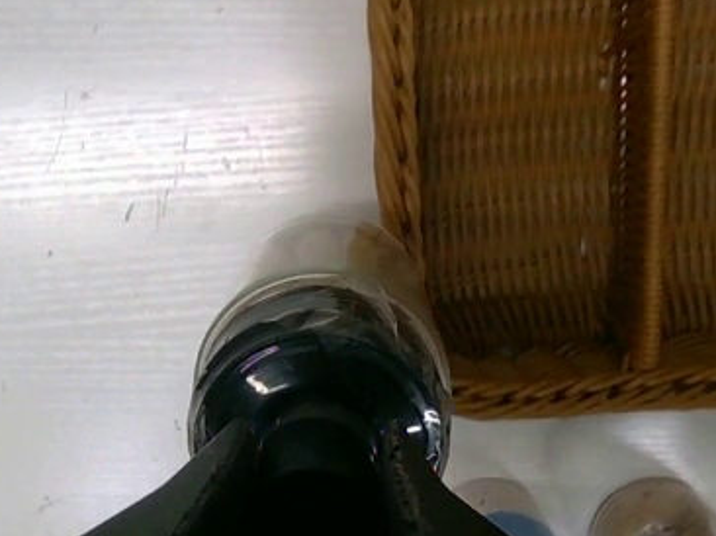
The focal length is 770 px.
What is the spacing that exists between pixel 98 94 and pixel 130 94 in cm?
1.4

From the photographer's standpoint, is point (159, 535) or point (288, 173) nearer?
point (159, 535)

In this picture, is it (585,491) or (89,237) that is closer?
(89,237)

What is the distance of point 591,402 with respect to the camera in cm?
30.4

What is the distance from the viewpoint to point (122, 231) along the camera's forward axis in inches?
13.75

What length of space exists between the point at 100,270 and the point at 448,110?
17.1cm

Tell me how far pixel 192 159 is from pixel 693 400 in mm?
234

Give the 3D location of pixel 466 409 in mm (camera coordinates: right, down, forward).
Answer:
(43, 56, 302)

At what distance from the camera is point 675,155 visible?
0.34m

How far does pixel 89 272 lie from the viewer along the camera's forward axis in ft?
1.15

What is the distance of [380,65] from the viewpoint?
283mm

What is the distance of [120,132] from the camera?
1.126 ft

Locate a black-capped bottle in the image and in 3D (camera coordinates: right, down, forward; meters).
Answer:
[319, 380], at (-0.008, 0.023, 0.155)

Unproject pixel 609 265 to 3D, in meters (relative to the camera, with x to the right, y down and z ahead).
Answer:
(0.113, -0.001, 0.349)

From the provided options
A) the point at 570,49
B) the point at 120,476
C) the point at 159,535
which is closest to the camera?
the point at 159,535

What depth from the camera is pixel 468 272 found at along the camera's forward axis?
1.142ft

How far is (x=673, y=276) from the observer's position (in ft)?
1.16

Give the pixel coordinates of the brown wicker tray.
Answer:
[640,161]

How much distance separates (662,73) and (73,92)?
0.788 ft
